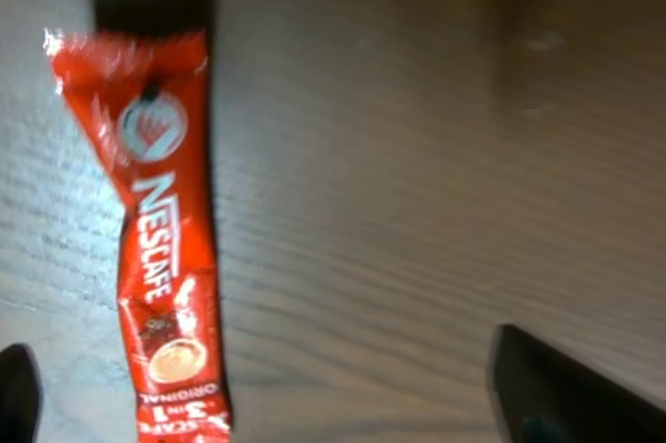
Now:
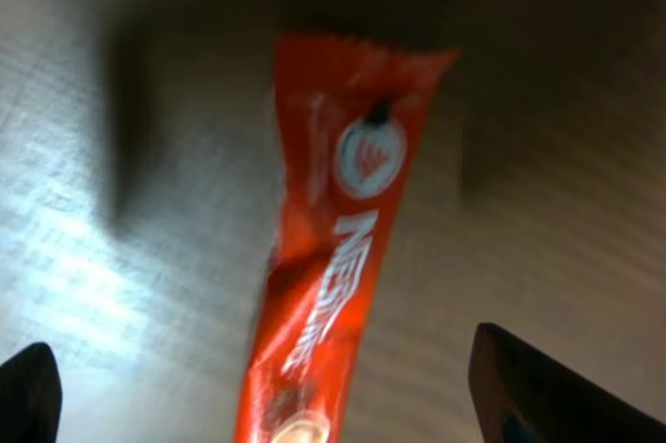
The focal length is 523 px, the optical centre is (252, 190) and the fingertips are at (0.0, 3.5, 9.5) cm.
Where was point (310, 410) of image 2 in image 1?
[185, 331]
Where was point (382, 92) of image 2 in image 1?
[150, 69]
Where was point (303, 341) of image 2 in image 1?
[151, 275]
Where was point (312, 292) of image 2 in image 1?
[137, 237]
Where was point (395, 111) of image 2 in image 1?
[166, 87]
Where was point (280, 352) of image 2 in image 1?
[139, 285]
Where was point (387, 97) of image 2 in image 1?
[155, 78]
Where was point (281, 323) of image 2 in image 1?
[130, 262]
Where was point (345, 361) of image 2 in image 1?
[208, 290]
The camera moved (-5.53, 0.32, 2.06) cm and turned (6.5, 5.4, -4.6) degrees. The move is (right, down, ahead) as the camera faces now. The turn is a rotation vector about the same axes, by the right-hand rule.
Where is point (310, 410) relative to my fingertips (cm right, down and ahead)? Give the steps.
Same point in image 1: (185, 331)
Lens distortion: small
With the camera's turn undone = (185, 331) rotated by (-6.5, -5.4, 4.6) degrees = (116, 392)
Disparity in x = 116 - 310 = -194 px
Pixels from centre = 116 - 252 = -136 px
Depth = (focal length * move right - pixels from centre * move ahead) / disparity = (523 * (-5.53) - (-136) * 2.06) / (-194) = (-2892.19 - (-280.16)) / (-194) = -2612.03 / (-194) = 13.5 cm
Right of the camera = (x - centre x) * depth / focal length = (310 - 252) * 13.5 / 523 = 1.5 cm
Down from the camera = (y - centre y) * depth / focal length = (410 - 190) * 13.5 / 523 = 5.7 cm
Offset = (right, down, depth) - fingertips = (1.5, 5.7, 13.5) - (0.0, 3.5, 9.5) = (1.5, 2.2, 4.0) cm
Is that point where the fingertips would close? no
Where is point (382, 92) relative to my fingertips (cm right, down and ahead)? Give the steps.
Same point in image 1: (150, 69)
Lens distortion: small
With the camera's turn undone = (150, 69) rotated by (-6.5, -5.4, 4.6) degrees = (108, 118)
Disparity in x = 108 - 382 = -274 px
Pixels from centre = 108 - 252 = -144 px
Depth = (focal length * move right - pixels from centre * move ahead) / disparity = (523 * (-5.53) - (-144) * 2.06) / (-274) = (-2892.19 - (-296.64)) / (-274) = -2595.55 / (-274) = 9.5 cm
Right of the camera = (x - centre x) * depth / focal length = (382 - 252) * 9.5 / 523 = 2.4 cm
Down from the camera = (y - centre y) * depth / focal length = (92 - 190) * 9.5 / 523 = -1.8 cm
Offset = (right, down, depth) - fingertips = (2.4, -1.8, 9.5) - (0.0, 3.5, 9.5) = (2.4, -5.3, 0.0) cm
Is that point where the fingertips would close? no
